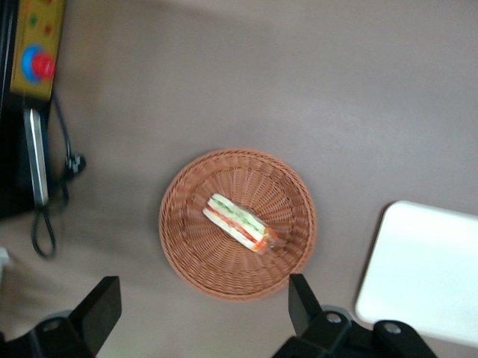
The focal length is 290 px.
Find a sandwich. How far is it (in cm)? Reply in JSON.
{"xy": [239, 222], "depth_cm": 49.7}
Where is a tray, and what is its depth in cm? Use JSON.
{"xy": [426, 277], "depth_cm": 60.8}
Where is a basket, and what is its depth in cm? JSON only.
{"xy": [187, 253], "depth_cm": 57.6}
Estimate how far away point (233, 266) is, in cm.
59.1
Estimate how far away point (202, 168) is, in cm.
53.9
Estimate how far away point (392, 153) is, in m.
0.578
